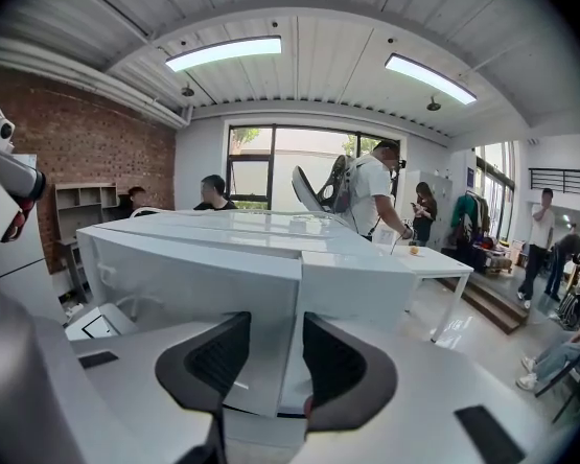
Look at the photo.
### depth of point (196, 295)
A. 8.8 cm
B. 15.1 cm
A

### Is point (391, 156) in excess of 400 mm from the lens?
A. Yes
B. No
A

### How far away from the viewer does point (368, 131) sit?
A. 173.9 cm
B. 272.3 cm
B

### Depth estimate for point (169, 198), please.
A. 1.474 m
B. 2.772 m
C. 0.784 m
B

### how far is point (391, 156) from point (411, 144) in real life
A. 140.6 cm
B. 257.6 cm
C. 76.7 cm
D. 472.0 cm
B

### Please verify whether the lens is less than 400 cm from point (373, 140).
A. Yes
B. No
A

